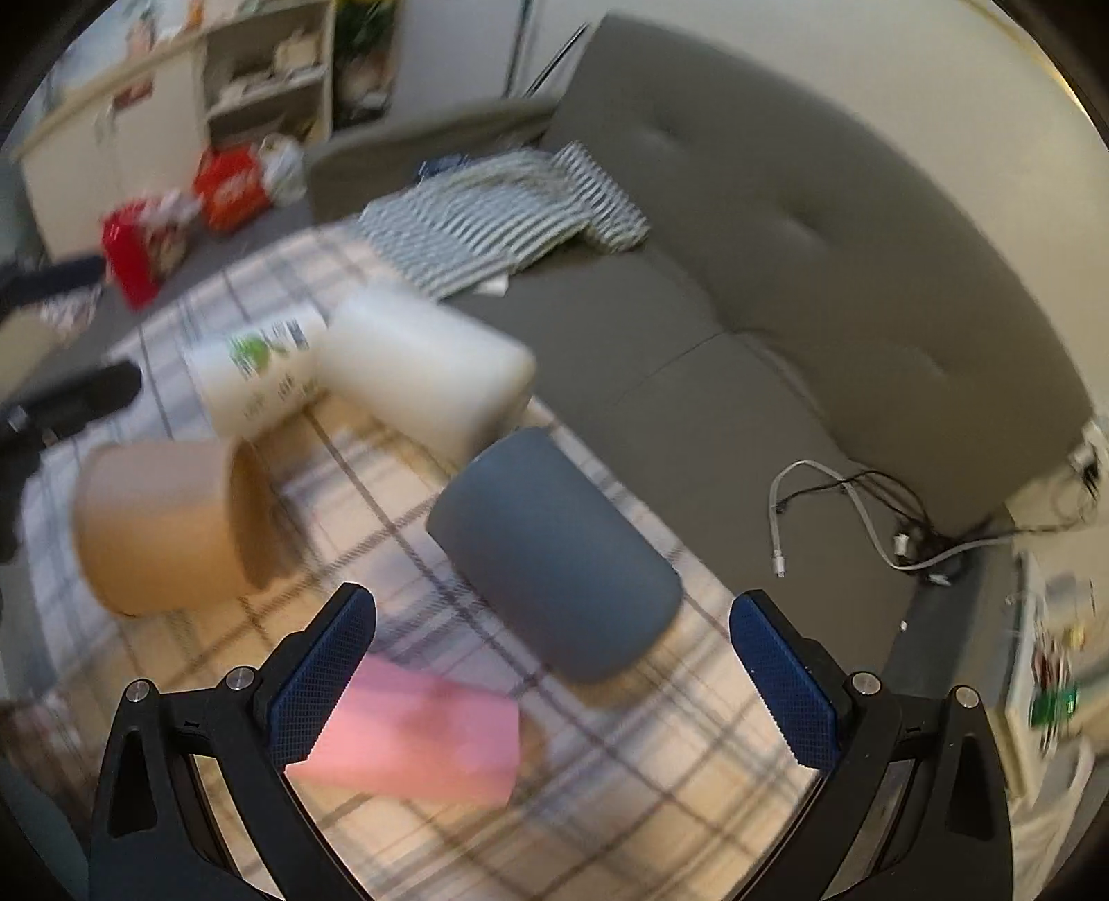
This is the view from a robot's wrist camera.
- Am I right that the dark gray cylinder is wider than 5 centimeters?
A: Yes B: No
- A
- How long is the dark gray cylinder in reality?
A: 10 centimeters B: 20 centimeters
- A
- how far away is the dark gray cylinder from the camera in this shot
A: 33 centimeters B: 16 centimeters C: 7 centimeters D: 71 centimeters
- B
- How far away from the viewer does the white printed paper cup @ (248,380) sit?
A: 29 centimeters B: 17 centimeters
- B
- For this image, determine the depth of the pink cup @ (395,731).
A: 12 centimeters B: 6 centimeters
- A
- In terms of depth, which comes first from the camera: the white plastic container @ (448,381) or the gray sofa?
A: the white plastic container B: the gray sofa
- A
